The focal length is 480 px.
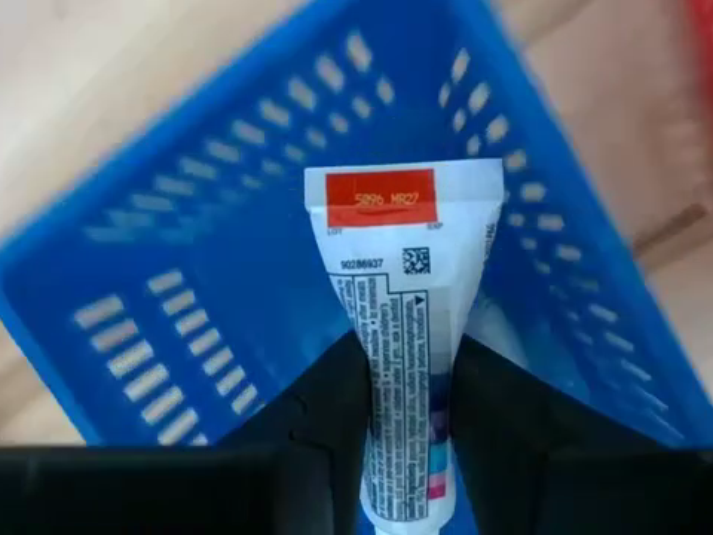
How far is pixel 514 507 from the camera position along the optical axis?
67mm

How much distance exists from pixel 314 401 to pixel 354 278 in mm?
24

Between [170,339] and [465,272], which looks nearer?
[465,272]

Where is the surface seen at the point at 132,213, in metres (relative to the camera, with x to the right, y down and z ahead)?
(-0.049, -0.012, 0.106)

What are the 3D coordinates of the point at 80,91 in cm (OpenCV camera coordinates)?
(-8.6, -5.5, 15.0)

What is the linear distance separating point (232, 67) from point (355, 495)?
0.251 ft

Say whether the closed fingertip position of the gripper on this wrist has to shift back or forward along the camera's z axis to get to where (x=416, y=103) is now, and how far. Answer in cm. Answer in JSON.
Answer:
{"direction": "forward", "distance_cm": 1.9}

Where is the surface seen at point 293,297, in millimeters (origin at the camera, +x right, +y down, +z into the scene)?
(-19, 9, 147)

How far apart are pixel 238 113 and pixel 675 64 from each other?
0.110 meters

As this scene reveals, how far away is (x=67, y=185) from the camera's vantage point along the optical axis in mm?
157

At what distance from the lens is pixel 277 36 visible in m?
0.080

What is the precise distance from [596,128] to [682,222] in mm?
35

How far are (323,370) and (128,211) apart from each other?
5.7 centimetres

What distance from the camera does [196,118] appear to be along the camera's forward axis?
8.6cm

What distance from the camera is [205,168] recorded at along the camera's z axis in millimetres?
107

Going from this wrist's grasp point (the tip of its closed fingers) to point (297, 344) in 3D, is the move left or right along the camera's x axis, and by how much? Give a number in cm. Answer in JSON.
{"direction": "left", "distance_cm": 3.0}

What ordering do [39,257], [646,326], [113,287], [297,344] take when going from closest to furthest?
[646,326]
[39,257]
[113,287]
[297,344]

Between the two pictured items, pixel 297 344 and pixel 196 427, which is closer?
pixel 196 427

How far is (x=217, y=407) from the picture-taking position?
0.135 meters

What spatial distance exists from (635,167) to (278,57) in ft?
0.326

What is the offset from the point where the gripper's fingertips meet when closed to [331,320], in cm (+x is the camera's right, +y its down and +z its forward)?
(-1.9, -0.4, 3.7)

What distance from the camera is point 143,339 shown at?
0.125 metres

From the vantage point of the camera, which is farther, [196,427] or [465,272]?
[196,427]

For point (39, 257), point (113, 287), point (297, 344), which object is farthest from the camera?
point (297, 344)

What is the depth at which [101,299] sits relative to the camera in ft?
0.384

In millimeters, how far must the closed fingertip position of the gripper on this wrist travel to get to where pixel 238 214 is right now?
67

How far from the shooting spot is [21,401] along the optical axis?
179mm
